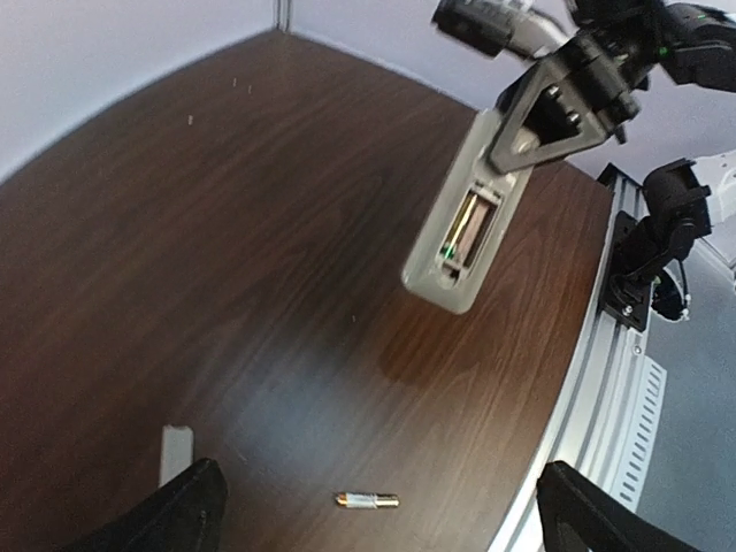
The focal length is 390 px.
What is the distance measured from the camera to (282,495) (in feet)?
0.800

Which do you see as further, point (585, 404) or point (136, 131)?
point (136, 131)

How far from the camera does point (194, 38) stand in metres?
0.544

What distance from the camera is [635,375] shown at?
0.350 m

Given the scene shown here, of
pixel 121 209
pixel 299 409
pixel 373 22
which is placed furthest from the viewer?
pixel 373 22

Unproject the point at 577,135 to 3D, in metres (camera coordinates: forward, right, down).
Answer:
(0.210, 0.127, -0.097)

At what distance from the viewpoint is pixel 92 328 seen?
10.89 inches

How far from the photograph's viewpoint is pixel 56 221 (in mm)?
325

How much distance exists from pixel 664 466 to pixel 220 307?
1.518ft

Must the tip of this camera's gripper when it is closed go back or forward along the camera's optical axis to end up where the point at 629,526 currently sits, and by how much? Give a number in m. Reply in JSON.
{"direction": "back", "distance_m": 0.038}

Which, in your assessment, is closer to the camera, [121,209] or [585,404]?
[585,404]

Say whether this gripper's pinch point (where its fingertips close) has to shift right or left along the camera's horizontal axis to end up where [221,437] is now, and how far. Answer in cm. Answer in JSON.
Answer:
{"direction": "left", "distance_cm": 11.7}

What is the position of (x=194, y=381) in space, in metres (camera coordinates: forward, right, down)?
(0.275, -0.143, 0.073)

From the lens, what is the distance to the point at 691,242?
1.047ft

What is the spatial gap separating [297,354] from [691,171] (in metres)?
0.437

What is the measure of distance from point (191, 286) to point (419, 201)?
25.5 cm

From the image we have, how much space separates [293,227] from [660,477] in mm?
456

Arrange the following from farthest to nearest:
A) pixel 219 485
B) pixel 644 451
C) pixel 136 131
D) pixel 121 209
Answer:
pixel 136 131 → pixel 121 209 → pixel 644 451 → pixel 219 485

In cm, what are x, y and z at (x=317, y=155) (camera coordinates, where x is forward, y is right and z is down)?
(43.7, -7.1, -15.7)

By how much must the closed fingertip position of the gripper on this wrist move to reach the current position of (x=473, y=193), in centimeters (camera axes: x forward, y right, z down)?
(13.0, 5.6, -11.0)

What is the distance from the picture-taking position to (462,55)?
1.858 feet

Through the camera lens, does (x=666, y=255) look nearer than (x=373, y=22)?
Yes

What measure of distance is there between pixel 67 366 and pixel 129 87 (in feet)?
1.576

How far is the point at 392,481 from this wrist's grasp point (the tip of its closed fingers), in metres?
0.193

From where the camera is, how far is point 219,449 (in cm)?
25.2

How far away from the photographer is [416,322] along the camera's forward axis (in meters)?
0.339

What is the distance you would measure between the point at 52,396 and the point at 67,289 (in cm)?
10.7
